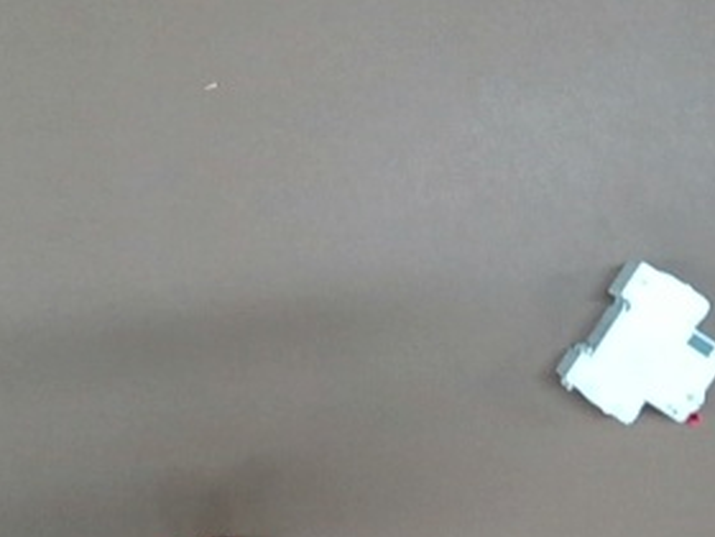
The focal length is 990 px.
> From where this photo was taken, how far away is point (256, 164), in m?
Maybe 0.548 metres.
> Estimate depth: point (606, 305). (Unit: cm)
About 54.2 centimetres.
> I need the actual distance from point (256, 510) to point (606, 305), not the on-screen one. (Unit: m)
Approximately 0.227 metres.
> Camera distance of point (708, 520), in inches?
21.3 inches or so.
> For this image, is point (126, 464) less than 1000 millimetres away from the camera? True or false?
True
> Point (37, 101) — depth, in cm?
The depth is 55.1 centimetres.
